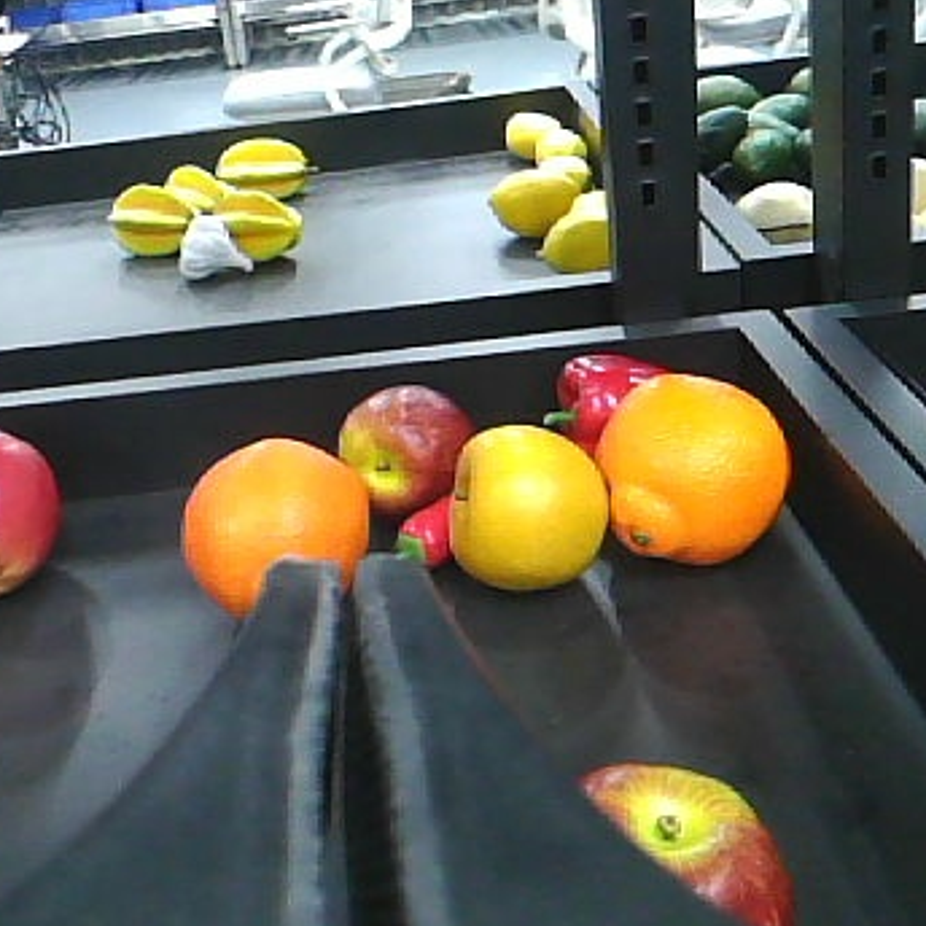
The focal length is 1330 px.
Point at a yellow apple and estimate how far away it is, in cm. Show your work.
Location: (528, 502)
Opposite edges: (528, 426), (528, 590)
Span in the image = 590 - 426 = 164 px
Actual span ≈ 8.0 cm
Depth = focal length · actual span / span in the image = 1330 · 8.0 / 164 = 64.9 cm
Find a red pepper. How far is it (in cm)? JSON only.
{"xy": [596, 380], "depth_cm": 75.6}
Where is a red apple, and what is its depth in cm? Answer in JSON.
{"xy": [703, 841], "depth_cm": 39.2}
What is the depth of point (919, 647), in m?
0.549
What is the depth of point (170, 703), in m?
0.628
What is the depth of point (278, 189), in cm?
148.0
